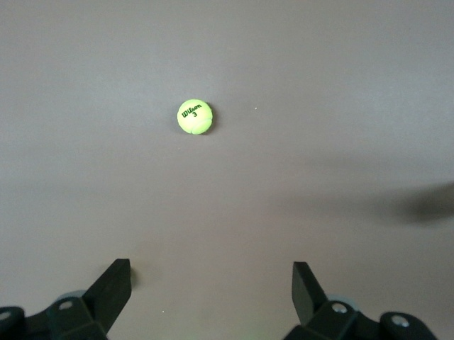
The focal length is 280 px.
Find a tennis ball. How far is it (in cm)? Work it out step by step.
Pixel: (195, 117)
Edge pixels: (176, 116), (212, 116)
Apparent span = 212 - 176 = 36 px
Actual span ≈ 6.8 cm
Depth = focal length × actual span / apparent span = 280 × 6.8 / 36 = 52.9 cm
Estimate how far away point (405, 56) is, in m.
0.525
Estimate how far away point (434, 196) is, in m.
0.566
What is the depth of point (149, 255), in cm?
64.0
